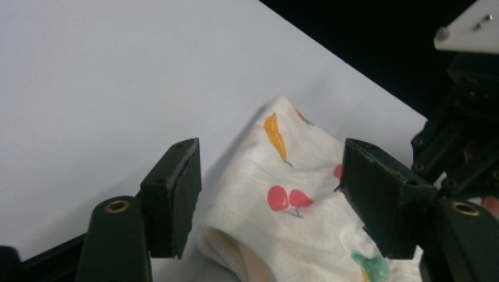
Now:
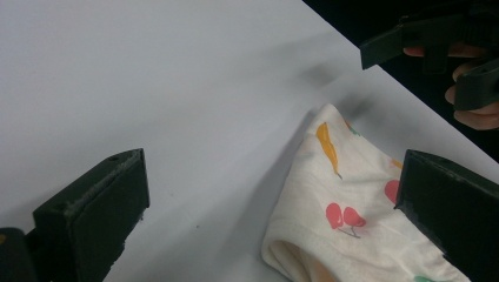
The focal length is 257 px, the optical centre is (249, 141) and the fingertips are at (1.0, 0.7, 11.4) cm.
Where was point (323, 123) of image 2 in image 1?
[271, 115]
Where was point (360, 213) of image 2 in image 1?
[308, 194]
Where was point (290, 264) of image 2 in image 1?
[226, 252]
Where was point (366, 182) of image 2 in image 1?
[318, 169]
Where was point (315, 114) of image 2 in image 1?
[266, 106]
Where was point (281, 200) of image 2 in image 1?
[216, 189]
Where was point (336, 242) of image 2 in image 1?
[271, 225]
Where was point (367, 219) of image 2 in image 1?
[315, 199]
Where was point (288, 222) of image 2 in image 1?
[218, 209]
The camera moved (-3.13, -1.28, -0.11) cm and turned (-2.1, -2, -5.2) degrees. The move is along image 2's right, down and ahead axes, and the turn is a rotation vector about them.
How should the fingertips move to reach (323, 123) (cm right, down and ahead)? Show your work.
Same point in image 1: (271, 115)
Lens distortion: small
Corrected for the turn = (271, 115) rotated by (2.1, 2, 5.2) degrees = (283, 108)
Parallax in x = 283 - 323 = -40 px
Pixels from centre = 283 - 249 = 34 px
Depth = (focal length * move right - pixels from centre * move ahead) / parallax = (257 * (-3.13) - 34 * (-0.11)) / (-40) = (-804.41 - (-3.74)) / (-40) = -800.67 / (-40) = 20.0 cm
Right of the camera = (x - centre x) * depth / focal length = (323 - 249) * 20.0 / 257 = 5.8 cm
Down from the camera = (y - centre y) * depth / focal length = (123 - 141) * 20.0 / 257 = -1.4 cm
From the fingertips = (right, down, depth) - fingertips = (5.8, -1.4, 20.0) - (1.0, 0.7, 11.4) = (4.8, -2.1, 8.6) cm
Between the fingers? no
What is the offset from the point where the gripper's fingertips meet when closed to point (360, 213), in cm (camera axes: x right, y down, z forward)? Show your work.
Same point in image 1: (308, 194)
Lens distortion: small
Corrected for the turn = (308, 194) rotated by (2.1, 2, 5.2) degrees = (312, 190)
Parallax in x = 312 - 360 = -48 px
Pixels from centre = 312 - 249 = 63 px
Depth = (focal length * move right - pixels from centre * move ahead) / parallax = (257 * (-3.13) - 63 * (-0.11)) / (-48) = (-804.41 - (-6.93)) / (-48) = -797.48 / (-48) = 16.6 cm
Right of the camera = (x - centre x) * depth / focal length = (360 - 249) * 16.6 / 257 = 7.2 cm
Down from the camera = (y - centre y) * depth / focal length = (213 - 141) * 16.6 / 257 = 4.7 cm
From the fingertips = (right, down, depth) - fingertips = (7.2, 4.7, 16.6) - (1.0, 0.7, 11.4) = (6.2, 4.0, 5.2) cm
Between the fingers? no
